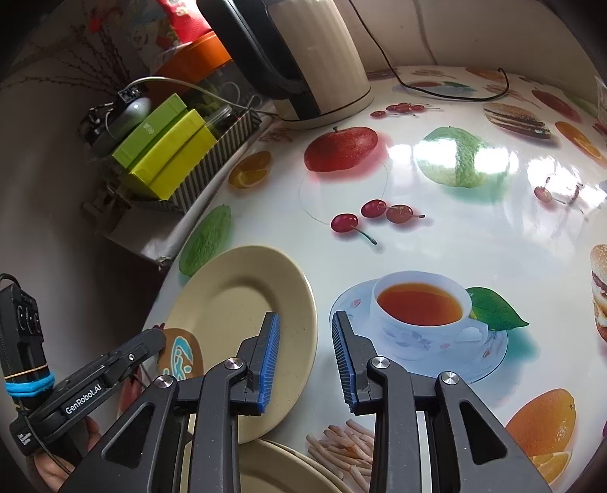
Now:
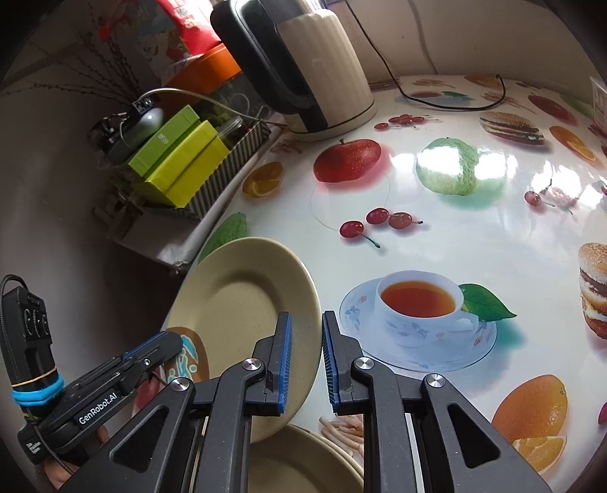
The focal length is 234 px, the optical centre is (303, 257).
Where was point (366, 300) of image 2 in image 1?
[360, 304]
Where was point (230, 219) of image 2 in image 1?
[214, 212]
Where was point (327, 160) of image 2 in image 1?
[319, 149]
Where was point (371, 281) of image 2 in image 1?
[366, 283]
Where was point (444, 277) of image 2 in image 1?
[449, 279]
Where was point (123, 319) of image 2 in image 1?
[112, 315]
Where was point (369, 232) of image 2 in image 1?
[364, 226]
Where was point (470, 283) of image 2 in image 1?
[478, 286]
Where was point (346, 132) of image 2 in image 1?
[340, 119]
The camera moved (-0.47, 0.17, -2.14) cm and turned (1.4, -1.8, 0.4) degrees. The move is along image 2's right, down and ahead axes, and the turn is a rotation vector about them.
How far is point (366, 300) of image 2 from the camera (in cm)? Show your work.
In image 1: (360, 304)
Lens distortion: small
With the camera's turn undone = (360, 304) rotated by (-1.4, 1.8, -0.4) degrees = (369, 310)
Parallax in y = 310 - 300 = 10 px
Pixels from centre = 310 - 257 = 53 px
Depth = (focal length × move down - pixels from centre × move ahead) / parallax = (234 × 0.17 - 53 × (-2.14)) / 10 = (39.78 - (-113.42)) / 10 = 153.2 / 10 = 15.3 cm
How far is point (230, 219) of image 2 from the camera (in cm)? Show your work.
In image 1: (214, 212)
Lens distortion: small
With the camera's turn undone = (214, 212) rotated by (-1.4, 1.8, -0.4) degrees = (222, 219)
Parallax in x = 222 - 230 = -8 px, too small to triangulate
Depth by eye ≈ 28.6 cm
